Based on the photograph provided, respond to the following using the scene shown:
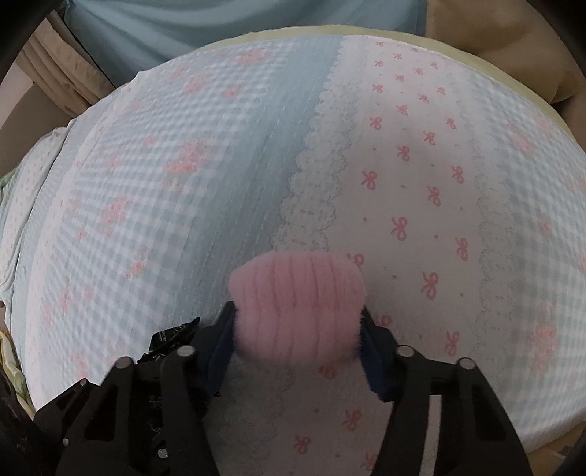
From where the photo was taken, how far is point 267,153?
6.16 inches

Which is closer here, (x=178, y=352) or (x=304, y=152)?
(x=178, y=352)

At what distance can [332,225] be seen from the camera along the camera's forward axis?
5.14 inches

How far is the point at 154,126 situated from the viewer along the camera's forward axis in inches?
8.29

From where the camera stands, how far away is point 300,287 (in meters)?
0.10

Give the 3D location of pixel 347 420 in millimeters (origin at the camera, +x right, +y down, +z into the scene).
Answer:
(31, 98, 98)

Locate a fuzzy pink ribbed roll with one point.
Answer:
(299, 304)

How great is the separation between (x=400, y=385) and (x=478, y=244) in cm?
10.7

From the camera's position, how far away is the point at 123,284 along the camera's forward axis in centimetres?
15.1

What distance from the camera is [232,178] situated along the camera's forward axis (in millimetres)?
156

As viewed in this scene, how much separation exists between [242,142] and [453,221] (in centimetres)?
16.7

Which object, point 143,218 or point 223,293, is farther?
point 143,218

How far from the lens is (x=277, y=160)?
6.02 inches

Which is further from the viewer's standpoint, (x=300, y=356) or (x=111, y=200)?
(x=111, y=200)

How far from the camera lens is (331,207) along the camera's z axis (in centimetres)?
13.4

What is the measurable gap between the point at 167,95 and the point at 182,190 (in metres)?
0.21

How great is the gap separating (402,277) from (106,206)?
0.957ft

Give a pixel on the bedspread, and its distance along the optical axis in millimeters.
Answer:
[440,183], 124 millimeters

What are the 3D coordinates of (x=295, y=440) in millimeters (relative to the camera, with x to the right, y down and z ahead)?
(2, 115, 99)

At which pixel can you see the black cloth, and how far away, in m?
(172,337), 0.119 m
